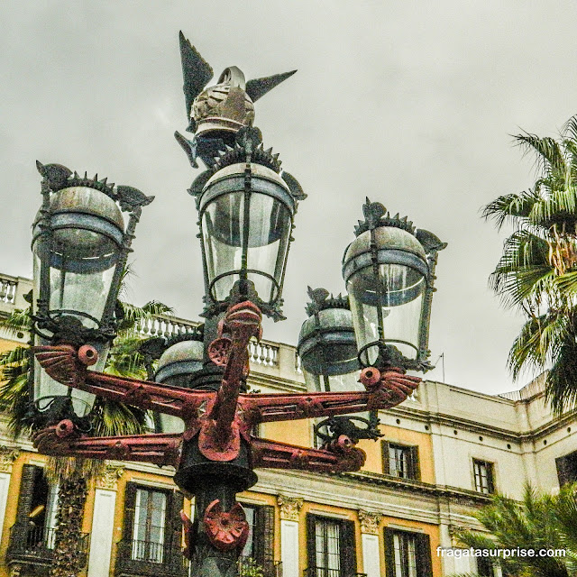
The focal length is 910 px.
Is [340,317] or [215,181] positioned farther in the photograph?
[340,317]

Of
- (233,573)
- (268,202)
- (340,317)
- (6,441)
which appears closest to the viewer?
(233,573)

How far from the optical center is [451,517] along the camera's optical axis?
1126 inches

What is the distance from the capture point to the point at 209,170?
6195mm

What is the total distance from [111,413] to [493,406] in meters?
18.1

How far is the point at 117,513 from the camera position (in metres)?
23.7

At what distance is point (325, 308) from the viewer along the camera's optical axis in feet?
23.0

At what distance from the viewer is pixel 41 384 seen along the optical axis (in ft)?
18.1

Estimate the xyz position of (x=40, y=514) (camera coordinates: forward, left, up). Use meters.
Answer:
(22.58, 6.17, -5.61)

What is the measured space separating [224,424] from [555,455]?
89.9 ft

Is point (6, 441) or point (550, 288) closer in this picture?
point (550, 288)

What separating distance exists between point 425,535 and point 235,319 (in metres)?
25.5

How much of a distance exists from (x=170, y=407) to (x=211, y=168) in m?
1.87

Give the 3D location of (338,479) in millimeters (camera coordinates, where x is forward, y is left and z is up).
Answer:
(27797, -1531, -5834)

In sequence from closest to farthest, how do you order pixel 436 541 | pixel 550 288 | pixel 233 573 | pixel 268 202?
1. pixel 233 573
2. pixel 268 202
3. pixel 550 288
4. pixel 436 541

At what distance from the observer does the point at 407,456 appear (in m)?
29.2

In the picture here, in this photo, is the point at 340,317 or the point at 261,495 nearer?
the point at 340,317

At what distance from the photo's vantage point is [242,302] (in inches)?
170

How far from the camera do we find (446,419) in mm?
30000

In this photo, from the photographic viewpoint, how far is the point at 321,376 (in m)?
6.80

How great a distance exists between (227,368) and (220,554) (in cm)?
99

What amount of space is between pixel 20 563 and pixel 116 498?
3.33m

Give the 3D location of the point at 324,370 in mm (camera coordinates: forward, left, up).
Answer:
(6797, -266, -610)
